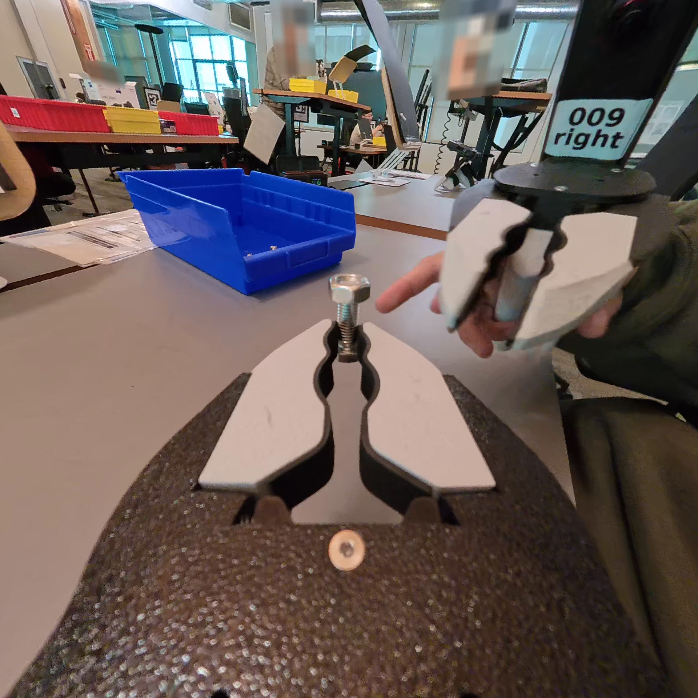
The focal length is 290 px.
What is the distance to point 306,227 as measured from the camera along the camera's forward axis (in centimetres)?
51.1

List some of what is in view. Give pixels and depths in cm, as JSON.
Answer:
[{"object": "grey table", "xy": [113, 358], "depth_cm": 26.0}, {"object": "silver bolt", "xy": [348, 317], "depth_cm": 12.4}, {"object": "hex nut", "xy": [349, 289], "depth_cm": 11.7}, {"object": "blue bin", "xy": [241, 226], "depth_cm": 60.8}]

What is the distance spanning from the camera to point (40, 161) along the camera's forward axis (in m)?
1.310

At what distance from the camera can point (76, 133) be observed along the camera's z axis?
124.4cm

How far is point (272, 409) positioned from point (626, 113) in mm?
219

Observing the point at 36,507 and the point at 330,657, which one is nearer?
the point at 330,657

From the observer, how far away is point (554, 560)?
5.1 centimetres

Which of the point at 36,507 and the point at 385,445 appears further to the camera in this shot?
the point at 36,507

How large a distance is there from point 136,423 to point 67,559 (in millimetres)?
84

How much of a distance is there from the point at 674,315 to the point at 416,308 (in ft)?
0.741

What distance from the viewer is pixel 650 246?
11.5 centimetres

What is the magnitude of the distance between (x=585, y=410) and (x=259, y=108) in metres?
3.701

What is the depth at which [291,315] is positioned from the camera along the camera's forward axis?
34.2 centimetres

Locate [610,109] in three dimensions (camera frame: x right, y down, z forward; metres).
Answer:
(0.133, -0.121, 0.148)

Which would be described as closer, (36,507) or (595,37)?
(595,37)

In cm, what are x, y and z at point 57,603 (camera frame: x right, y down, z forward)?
(-13.0, 11.3, 13.0)

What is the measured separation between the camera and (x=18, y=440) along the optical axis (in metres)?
0.191

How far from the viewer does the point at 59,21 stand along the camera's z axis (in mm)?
4652
